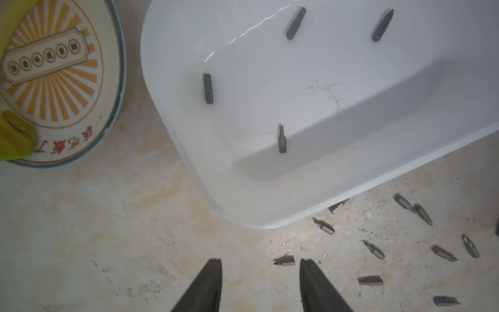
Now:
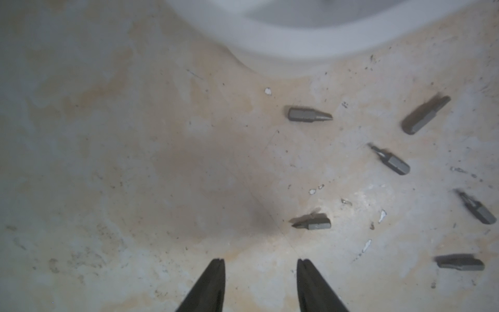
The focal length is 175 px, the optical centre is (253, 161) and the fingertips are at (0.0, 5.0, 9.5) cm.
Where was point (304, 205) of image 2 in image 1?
[280, 251]
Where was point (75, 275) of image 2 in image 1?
[142, 298]
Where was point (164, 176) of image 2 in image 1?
[199, 238]
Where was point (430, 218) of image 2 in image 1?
[351, 256]
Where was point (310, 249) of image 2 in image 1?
[285, 276]
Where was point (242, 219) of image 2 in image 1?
[244, 260]
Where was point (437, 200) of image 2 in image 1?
[353, 246]
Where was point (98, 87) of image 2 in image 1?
[162, 192]
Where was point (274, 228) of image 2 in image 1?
[264, 265]
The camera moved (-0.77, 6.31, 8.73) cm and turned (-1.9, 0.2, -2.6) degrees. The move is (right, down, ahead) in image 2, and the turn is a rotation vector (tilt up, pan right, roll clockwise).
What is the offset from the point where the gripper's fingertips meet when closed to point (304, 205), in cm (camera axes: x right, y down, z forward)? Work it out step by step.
Same point in image 1: (280, 251)
Lens distortion: small, but non-square pixels can throw off triangulation
Depth ≈ 11.3 cm
Right of the camera = (x - centre x) · depth / focal length = (304 - 253) · 11.3 / 175 = 3.3 cm
Down from the camera = (y - centre y) · depth / focal length = (205 - 161) · 11.3 / 175 = 2.8 cm
Offset = (right, down, depth) - fingertips = (3.3, 2.8, 11.3) - (0.0, 5.0, 9.5) = (3.3, -2.2, 1.8) cm
Between the fingers? no
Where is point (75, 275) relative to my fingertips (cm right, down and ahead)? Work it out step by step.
Same point in image 1: (142, 298)
Lens distortion: small
With the camera's turn undone = (142, 298) rotated by (1.9, -0.2, 2.6) degrees = (138, 284)
Shift in x = 138 - 75 = 63 px
Pixels from centre = 138 - 253 = -115 px
Depth = (focal length · move right - pixels from centre · move ahead) / shift = (175 · (-0.77) - (-115) · 8.73) / 63 = (-134.75 - (-1003.95)) / 63 = 869.2 / 63 = 13.8 cm
Right of the camera ≈ -14.1 cm
Down from the camera ≈ 8.5 cm
Offset = (right, down, depth) - fingertips = (-14.1, 8.5, 13.8) - (0.0, 5.0, 9.5) = (-14.1, 3.5, 4.3) cm
Between the fingers? no
